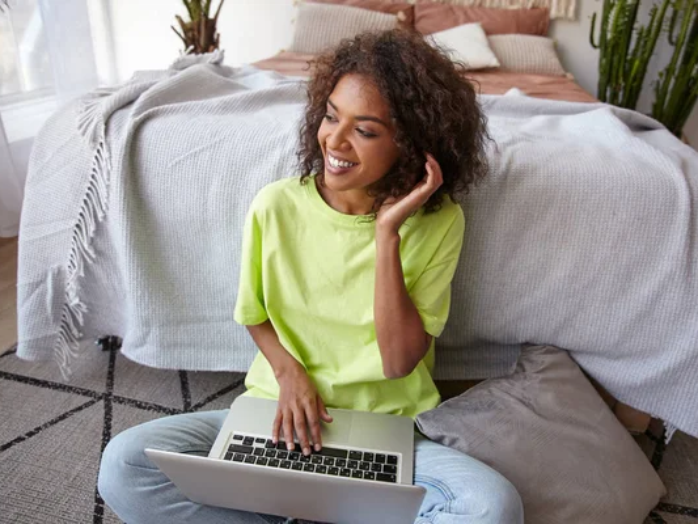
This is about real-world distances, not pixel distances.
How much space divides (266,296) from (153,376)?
25.4 inches

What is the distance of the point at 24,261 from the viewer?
124cm

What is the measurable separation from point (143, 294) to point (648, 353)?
40.9 inches

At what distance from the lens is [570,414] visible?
1066 mm

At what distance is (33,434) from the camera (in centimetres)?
123

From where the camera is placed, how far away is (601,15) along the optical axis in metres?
2.80

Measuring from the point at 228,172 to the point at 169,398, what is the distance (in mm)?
594

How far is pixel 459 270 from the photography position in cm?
111

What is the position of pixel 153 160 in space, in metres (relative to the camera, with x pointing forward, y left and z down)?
(1.16, 0.40, -0.21)

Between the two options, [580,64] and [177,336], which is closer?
[177,336]

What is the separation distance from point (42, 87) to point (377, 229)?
2.10 meters

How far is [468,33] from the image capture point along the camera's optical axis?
98.2 inches

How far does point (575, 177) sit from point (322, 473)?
2.38ft

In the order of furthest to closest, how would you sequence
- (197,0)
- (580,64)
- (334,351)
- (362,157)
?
(580,64)
(197,0)
(334,351)
(362,157)

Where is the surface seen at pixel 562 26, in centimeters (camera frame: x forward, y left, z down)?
(291, -111, -122)

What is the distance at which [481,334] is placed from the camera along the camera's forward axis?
1163 millimetres

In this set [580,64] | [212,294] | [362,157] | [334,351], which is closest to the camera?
[362,157]

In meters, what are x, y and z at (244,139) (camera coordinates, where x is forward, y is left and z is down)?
(1.15, 0.21, -0.25)

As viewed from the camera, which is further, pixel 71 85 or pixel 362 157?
pixel 71 85

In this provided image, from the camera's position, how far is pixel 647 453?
4.11ft

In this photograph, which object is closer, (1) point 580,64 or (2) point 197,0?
(2) point 197,0

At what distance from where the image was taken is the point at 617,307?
3.59ft

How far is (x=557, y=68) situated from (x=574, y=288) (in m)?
1.86
